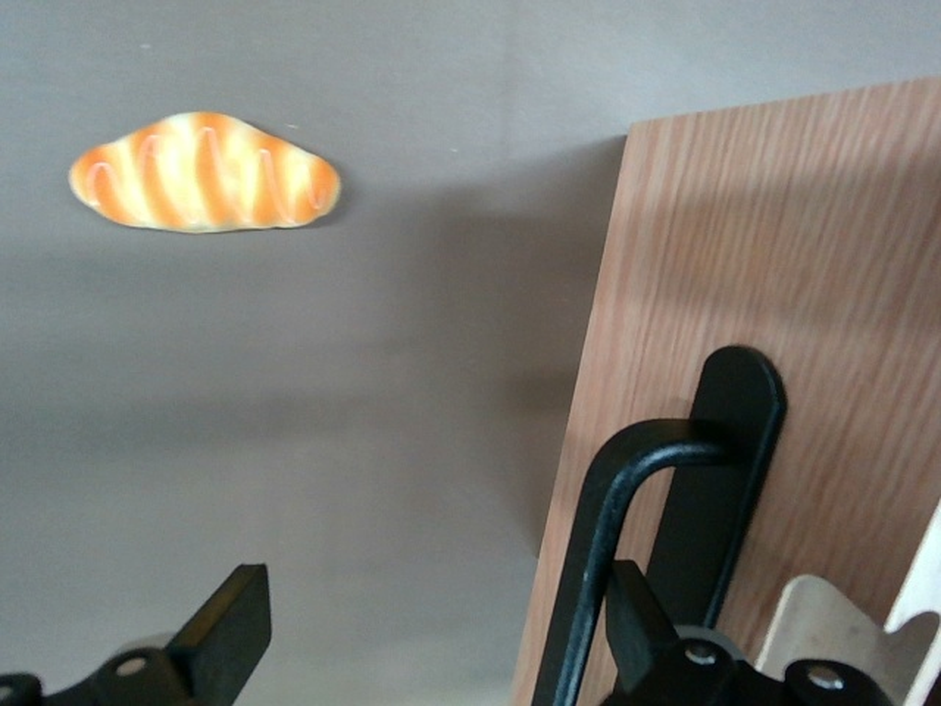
| the striped bread roll @ (x=203, y=171) width | 0.06 meters. |
| length (the striped bread roll @ (x=203, y=171)) | 0.13 meters. |
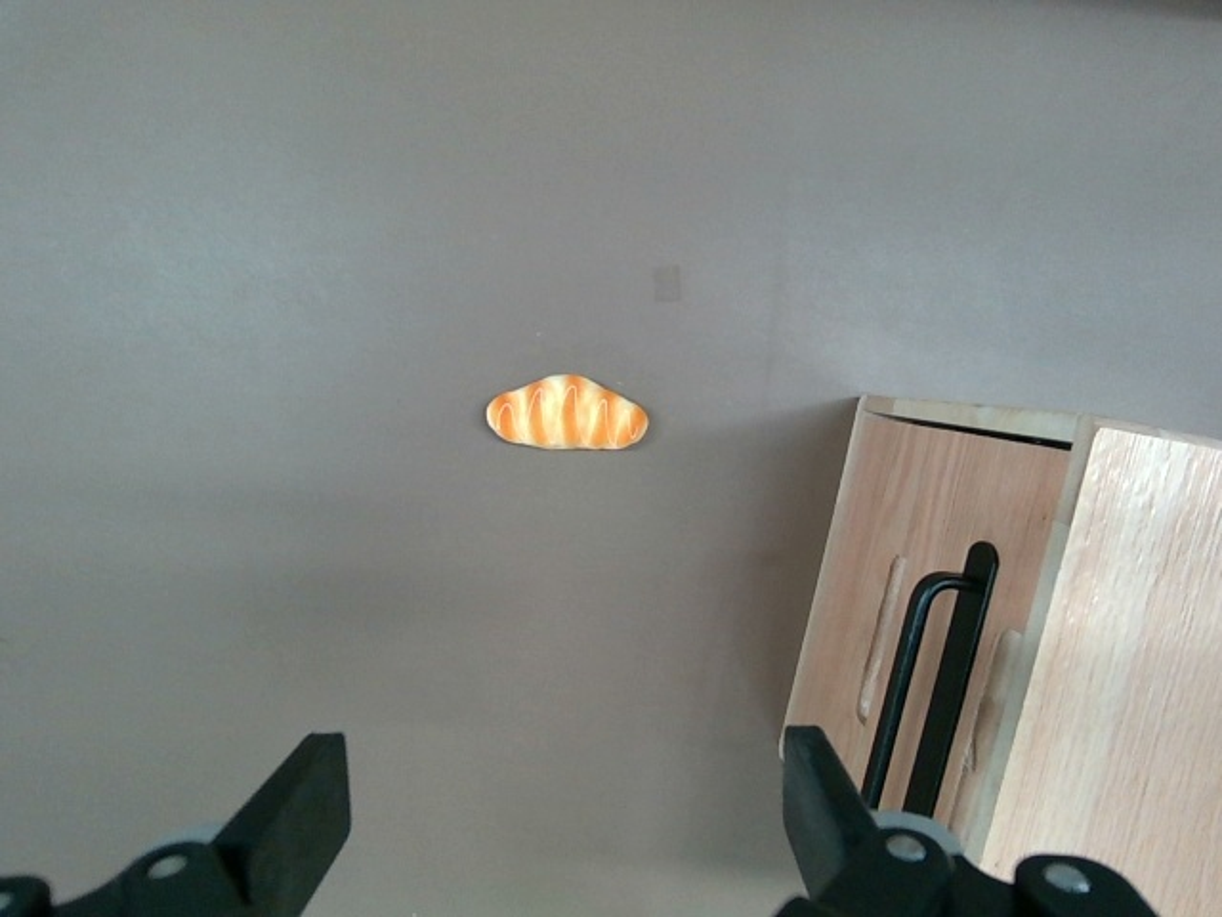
| the bread roll @ (x=569, y=415) width | 0.06 meters. |
| length (the bread roll @ (x=569, y=415)) | 0.13 meters. |
